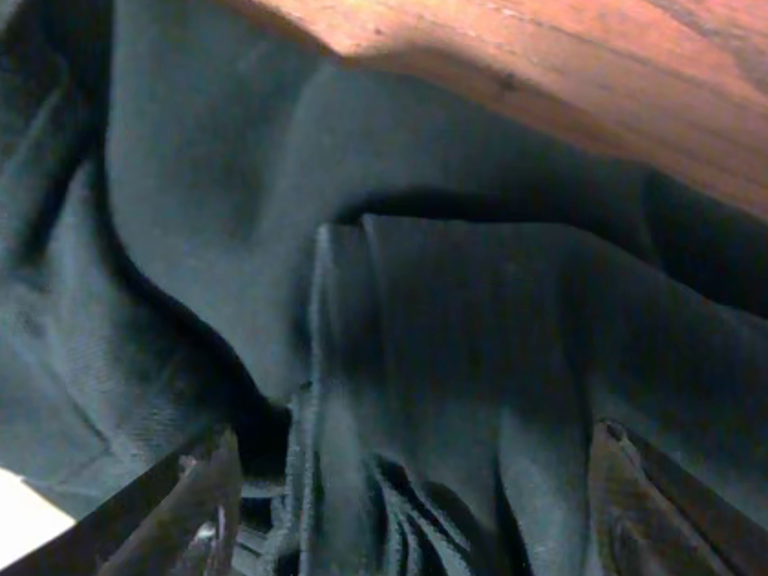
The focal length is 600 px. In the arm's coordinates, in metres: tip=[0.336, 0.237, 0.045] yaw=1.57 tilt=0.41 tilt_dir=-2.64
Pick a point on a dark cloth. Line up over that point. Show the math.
Dark cloth: at (280, 251)
Where the gripper would land: (423, 442)
Error right in the image ≈ -0.031 m
Error up in the image ≈ 0.033 m
Image right, in the arm's axes = (cos(yaw), sin(yaw)) = (cos(1.57), sin(1.57)) = (0.001, 1.000)
Image up, in the arm's axes = (-sin(yaw), cos(yaw)) = (-1.000, 0.001)
Move = error right * image right + error up * image up = -0.031 * (0.001, 1.000) + 0.033 * (-1.000, 0.001) = (-0.033, -0.031) m
Target = tip + move = (0.336, 0.237) + (-0.033, -0.031) = (0.303, 0.206) m
Distance to move = sqrt((-0.033)^2 + (-0.031)^2) = 0.045 m
Lined up already (within 0.02 m)? 0.045 >= 0.02, so no
